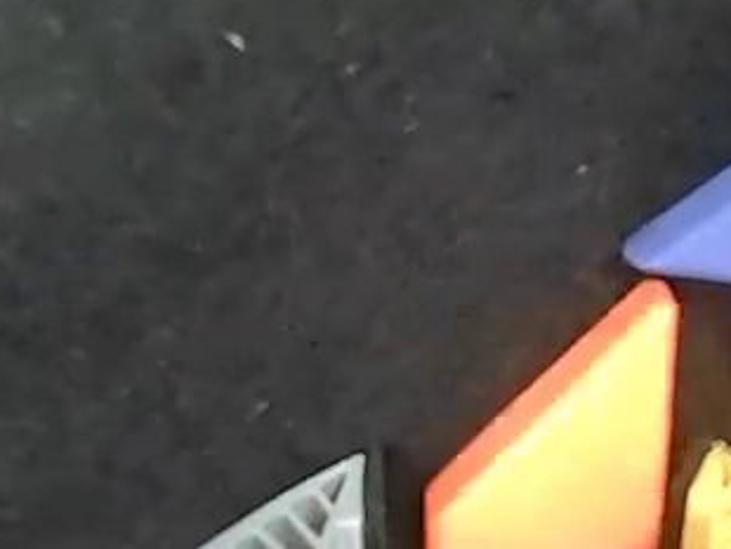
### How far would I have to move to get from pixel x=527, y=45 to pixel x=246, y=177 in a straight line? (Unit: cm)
3 centimetres

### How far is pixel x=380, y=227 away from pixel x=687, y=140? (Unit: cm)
3 centimetres

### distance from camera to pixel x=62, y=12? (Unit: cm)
10 centimetres

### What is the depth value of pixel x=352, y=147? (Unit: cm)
11 centimetres

